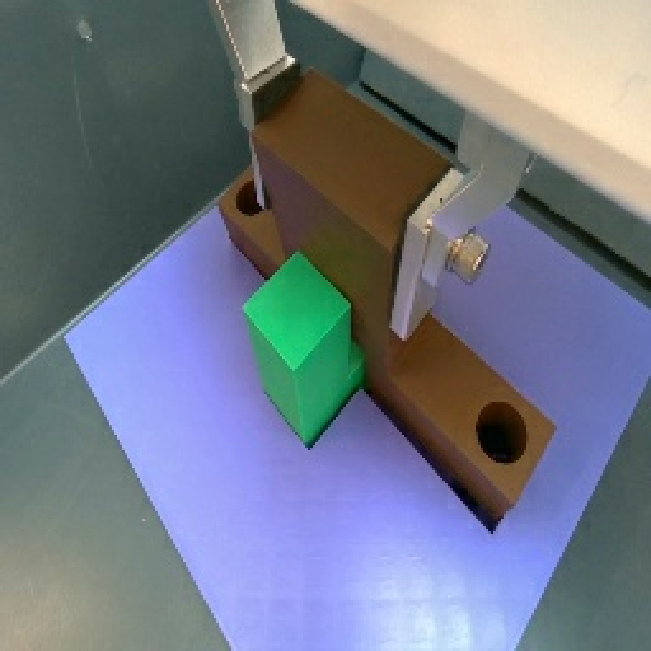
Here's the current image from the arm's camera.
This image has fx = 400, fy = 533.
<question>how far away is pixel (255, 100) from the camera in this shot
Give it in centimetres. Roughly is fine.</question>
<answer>13 cm</answer>
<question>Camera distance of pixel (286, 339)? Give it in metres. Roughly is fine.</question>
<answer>0.15 m</answer>
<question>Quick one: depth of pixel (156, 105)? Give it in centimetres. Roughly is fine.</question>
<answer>28 cm</answer>
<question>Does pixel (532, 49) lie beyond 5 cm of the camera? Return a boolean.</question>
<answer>True</answer>
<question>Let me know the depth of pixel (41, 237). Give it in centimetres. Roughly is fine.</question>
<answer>26 cm</answer>
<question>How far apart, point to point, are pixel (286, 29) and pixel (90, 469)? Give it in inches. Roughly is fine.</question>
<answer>11 in</answer>
